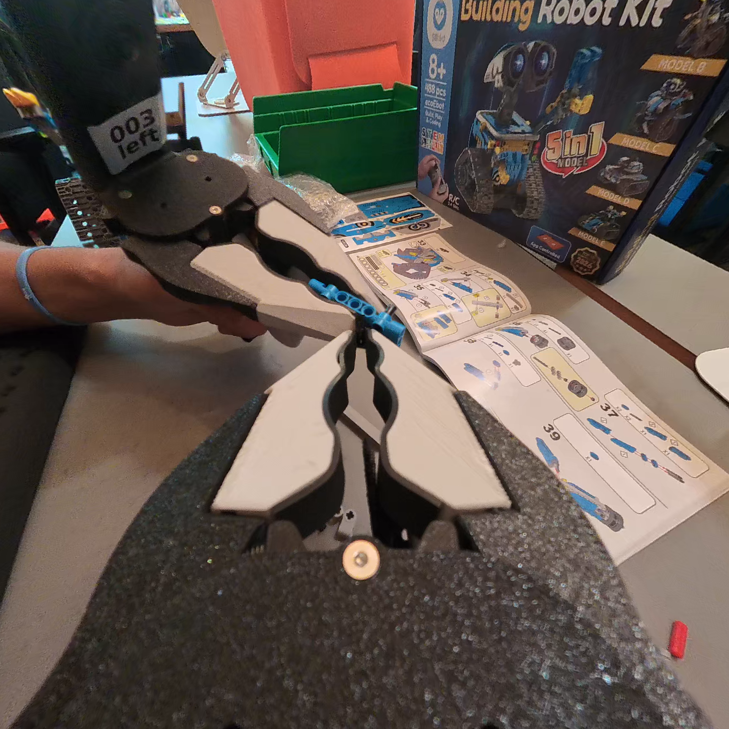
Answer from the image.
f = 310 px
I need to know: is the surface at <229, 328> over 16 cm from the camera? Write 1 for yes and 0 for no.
1
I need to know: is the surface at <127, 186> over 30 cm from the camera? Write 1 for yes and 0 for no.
0
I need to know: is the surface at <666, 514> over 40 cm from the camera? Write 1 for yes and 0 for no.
0
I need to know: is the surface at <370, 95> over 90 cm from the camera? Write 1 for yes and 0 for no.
0
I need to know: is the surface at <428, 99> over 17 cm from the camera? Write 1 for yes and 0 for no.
1
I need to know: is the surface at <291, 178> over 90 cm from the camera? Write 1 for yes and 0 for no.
0
